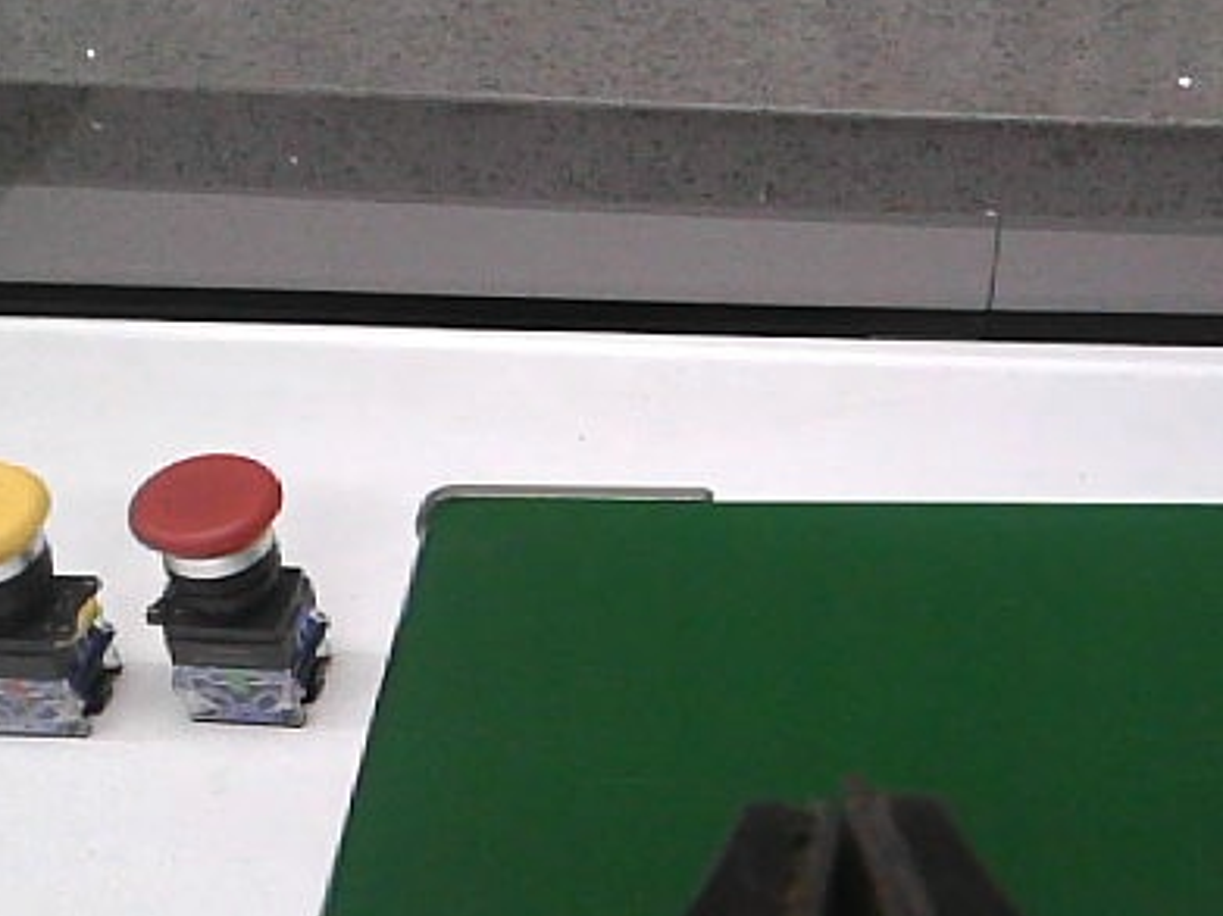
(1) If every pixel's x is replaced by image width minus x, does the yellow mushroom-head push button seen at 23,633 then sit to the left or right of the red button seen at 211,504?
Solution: Right
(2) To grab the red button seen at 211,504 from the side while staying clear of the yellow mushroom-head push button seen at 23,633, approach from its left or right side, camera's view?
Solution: Right
